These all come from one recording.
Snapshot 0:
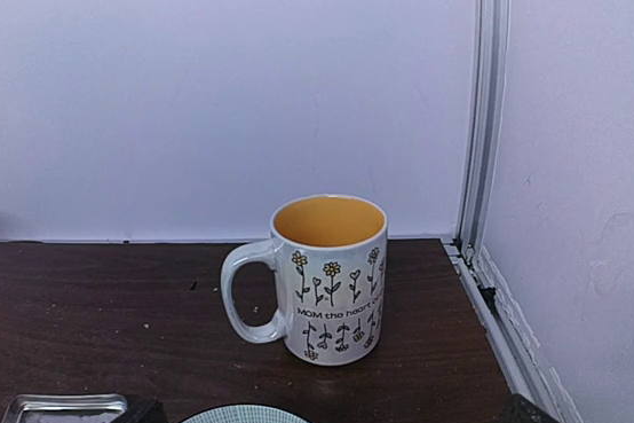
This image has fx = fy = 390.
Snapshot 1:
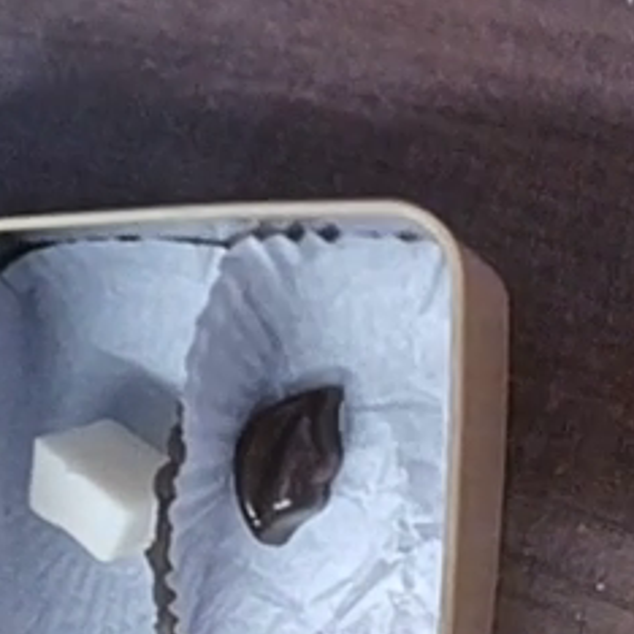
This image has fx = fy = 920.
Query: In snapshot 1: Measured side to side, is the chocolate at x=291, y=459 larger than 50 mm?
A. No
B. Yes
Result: A.
